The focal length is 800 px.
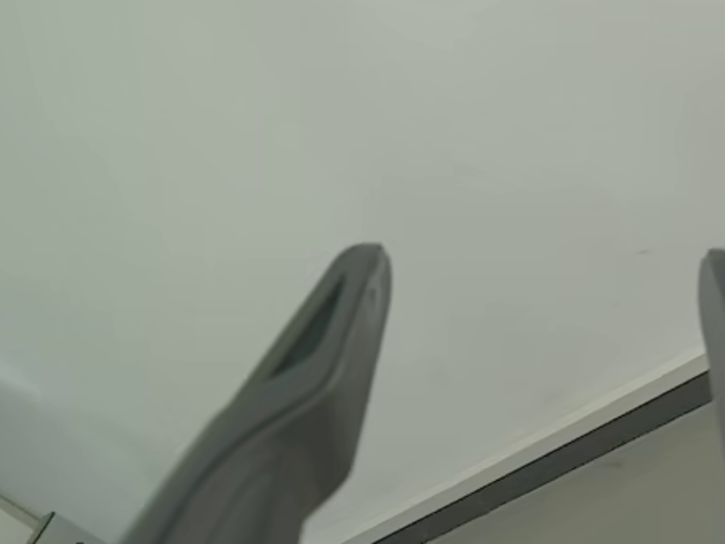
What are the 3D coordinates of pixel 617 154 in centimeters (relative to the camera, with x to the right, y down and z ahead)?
(21.6, -10.2, 65.9)

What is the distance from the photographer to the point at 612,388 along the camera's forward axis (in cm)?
82.5

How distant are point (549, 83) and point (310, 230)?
0.282m

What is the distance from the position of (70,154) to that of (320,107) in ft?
0.845

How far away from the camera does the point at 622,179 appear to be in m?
0.671

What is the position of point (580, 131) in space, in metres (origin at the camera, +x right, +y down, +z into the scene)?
(0.182, -0.120, 0.655)

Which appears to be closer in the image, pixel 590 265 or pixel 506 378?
pixel 590 265

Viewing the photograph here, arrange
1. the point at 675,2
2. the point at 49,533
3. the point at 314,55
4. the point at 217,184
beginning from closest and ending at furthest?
the point at 675,2 → the point at 314,55 → the point at 217,184 → the point at 49,533

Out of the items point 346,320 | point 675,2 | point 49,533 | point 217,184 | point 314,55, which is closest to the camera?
point 346,320

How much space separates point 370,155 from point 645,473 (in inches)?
17.28

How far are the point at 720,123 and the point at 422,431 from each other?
502 mm

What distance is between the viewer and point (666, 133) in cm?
63.2

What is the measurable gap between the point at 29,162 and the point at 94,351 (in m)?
0.244

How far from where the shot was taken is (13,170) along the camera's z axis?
850 millimetres

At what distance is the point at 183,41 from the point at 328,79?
12.4 centimetres

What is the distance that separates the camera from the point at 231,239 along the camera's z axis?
83.3cm

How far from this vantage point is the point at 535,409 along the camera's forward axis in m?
0.872

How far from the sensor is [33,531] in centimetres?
97.3

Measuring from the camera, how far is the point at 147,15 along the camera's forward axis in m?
0.705

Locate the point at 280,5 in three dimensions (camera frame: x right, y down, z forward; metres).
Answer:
(-0.067, -0.217, 0.666)

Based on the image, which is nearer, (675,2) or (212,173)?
(675,2)

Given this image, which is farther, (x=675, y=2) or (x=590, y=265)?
(x=590, y=265)

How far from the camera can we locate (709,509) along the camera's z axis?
0.713 m
